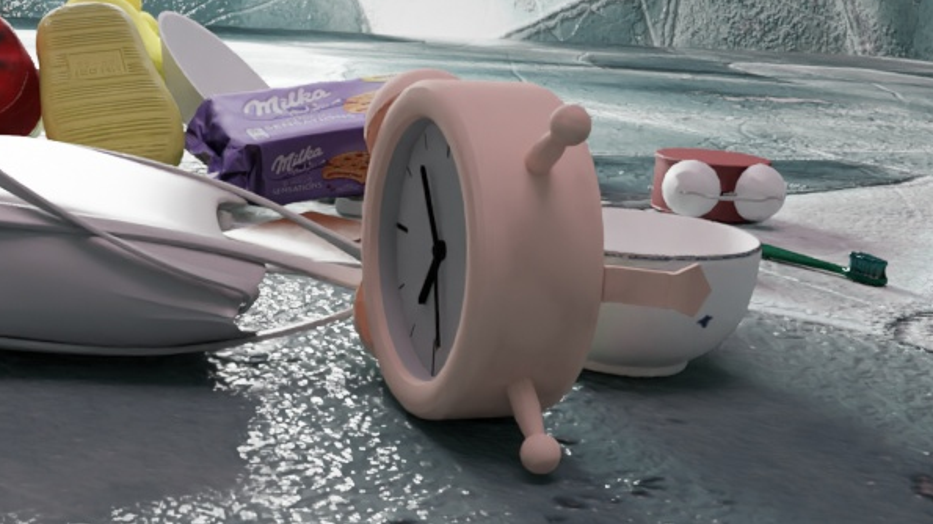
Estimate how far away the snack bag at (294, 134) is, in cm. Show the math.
Edge pixels: (187, 150), (367, 138)
True size ~ 12.3 cm
Size in the image = sqrt((367 - 187)**2 + (150 - 138)**2) = 180 px
Focal length ~ 1440 px
Distance from the camera = focal length * true size / size in the image = 1440 * 12.3 / 180 = 98.4 cm
